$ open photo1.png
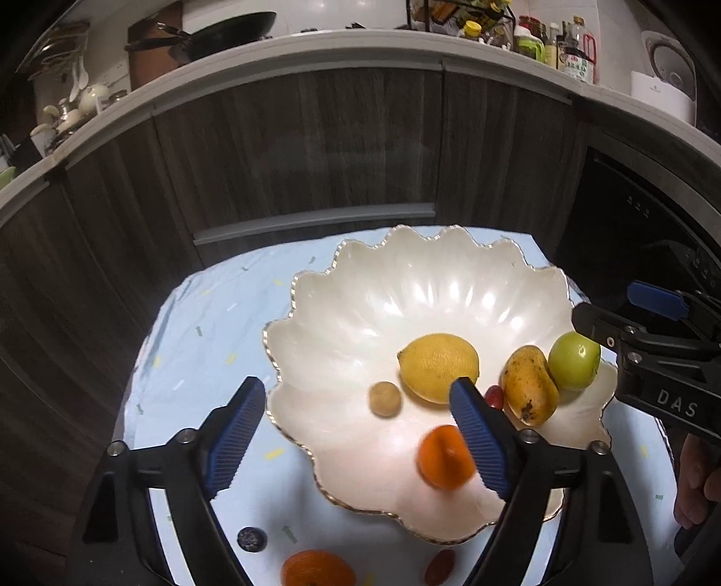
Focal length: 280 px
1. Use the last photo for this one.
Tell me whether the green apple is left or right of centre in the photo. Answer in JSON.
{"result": "right"}
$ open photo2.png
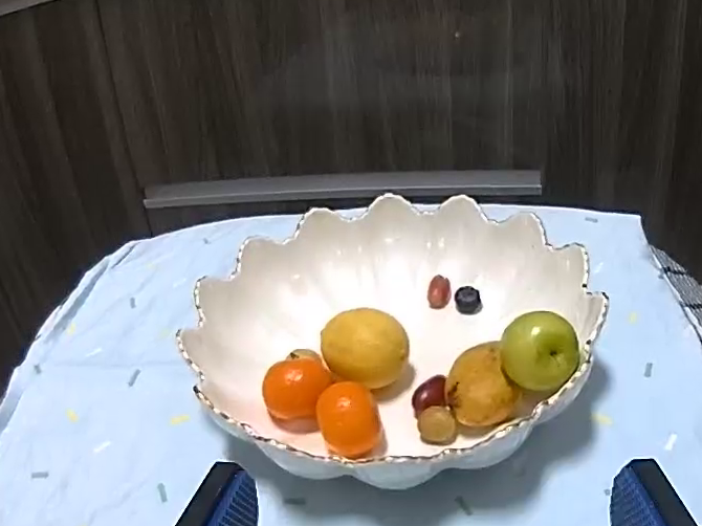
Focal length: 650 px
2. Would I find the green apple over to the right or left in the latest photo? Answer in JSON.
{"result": "right"}
